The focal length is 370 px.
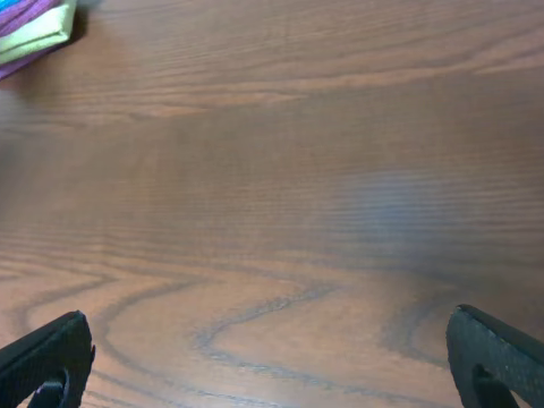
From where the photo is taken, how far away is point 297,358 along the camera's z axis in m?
0.245

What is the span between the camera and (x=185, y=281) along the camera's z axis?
0.296 metres

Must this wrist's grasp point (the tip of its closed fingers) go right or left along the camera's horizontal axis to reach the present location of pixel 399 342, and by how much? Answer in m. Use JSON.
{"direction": "right", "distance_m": 0.083}

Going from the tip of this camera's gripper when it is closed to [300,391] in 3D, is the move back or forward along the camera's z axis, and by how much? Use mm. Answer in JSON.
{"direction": "forward", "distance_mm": 141}

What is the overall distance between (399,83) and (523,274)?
0.591ft

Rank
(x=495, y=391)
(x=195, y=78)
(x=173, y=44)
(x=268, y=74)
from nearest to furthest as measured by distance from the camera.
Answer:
1. (x=495, y=391)
2. (x=268, y=74)
3. (x=195, y=78)
4. (x=173, y=44)

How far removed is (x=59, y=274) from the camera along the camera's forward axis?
1.111ft

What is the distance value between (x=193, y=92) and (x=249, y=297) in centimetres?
23.7

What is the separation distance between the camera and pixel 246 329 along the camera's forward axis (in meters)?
0.264

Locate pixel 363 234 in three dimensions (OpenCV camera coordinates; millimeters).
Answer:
(66, 22, 271)

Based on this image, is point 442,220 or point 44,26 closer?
point 442,220

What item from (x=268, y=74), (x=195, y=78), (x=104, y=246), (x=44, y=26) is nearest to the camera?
(x=104, y=246)

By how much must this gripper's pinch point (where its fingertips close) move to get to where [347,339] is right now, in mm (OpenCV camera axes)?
(52, 54, 147)

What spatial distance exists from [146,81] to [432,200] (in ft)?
1.123

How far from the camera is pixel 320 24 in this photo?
1.262 feet

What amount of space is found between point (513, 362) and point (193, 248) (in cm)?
26.4

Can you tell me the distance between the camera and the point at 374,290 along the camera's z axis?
251mm

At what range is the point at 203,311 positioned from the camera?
0.920ft

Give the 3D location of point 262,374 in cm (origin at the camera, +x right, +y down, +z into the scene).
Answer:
(-0.7, 11.5, 24.7)

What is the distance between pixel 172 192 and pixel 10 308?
190mm

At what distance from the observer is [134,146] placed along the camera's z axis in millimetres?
387

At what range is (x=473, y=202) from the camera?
258mm

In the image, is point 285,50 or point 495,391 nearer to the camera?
point 495,391

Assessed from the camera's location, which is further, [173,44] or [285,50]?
[173,44]

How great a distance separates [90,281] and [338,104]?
0.274 meters

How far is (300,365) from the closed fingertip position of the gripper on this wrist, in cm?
16.6

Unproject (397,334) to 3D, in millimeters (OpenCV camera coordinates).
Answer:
(79, 83, 235)
